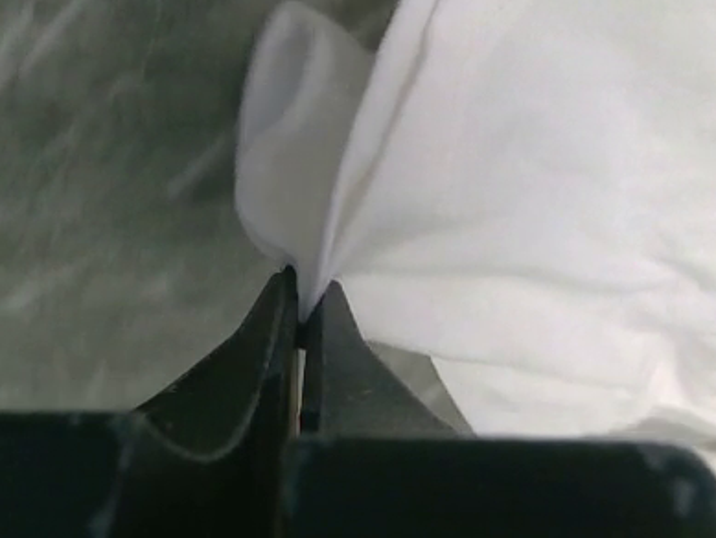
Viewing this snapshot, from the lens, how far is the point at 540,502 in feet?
0.107

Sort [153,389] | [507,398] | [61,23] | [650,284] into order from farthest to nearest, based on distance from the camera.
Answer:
1. [507,398]
2. [650,284]
3. [153,389]
4. [61,23]

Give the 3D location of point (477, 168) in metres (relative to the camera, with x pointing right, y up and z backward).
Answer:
(0.030, 0.026, -0.184)

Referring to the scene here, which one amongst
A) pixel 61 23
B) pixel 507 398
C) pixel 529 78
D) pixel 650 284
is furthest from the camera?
pixel 507 398

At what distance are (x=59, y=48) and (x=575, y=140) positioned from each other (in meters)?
0.126

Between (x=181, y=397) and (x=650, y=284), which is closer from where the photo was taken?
(x=181, y=397)

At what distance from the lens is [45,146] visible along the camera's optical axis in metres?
0.142

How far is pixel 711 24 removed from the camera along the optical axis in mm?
169

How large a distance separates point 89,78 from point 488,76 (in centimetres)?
9.0

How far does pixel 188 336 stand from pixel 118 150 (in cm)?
5.9

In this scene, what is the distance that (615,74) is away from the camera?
176 millimetres

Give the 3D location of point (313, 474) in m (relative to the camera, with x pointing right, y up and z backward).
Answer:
(-0.002, -0.009, -0.033)

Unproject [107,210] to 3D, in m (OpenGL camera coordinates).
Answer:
(-0.056, 0.013, -0.158)

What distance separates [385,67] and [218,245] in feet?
0.197

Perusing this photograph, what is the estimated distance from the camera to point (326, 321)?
11.5 centimetres

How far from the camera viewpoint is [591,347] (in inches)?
9.75

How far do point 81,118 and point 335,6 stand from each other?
59 mm

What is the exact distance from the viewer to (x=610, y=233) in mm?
212

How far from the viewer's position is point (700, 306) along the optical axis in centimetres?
24.7

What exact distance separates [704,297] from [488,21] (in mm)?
136

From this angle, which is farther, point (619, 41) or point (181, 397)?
point (619, 41)

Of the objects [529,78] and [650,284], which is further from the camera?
[650,284]

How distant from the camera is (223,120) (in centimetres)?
15.7
